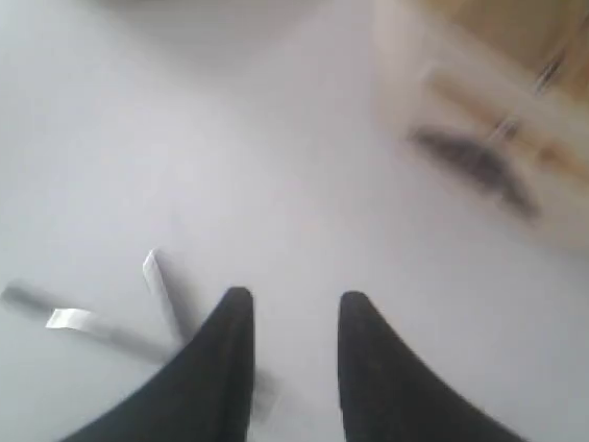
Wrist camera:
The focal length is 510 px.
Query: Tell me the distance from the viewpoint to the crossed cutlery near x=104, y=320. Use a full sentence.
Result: The camera is separated from the crossed cutlery near x=104, y=320 by 27.9 centimeters.
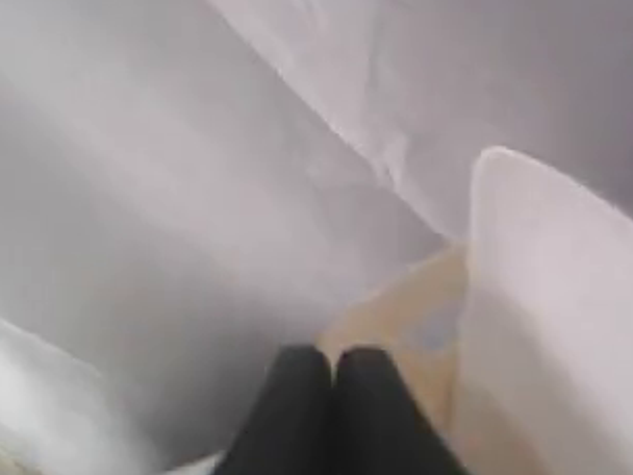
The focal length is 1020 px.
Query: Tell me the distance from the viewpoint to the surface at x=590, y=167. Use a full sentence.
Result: The camera is separated from the surface at x=590, y=167 by 57.4 centimeters.
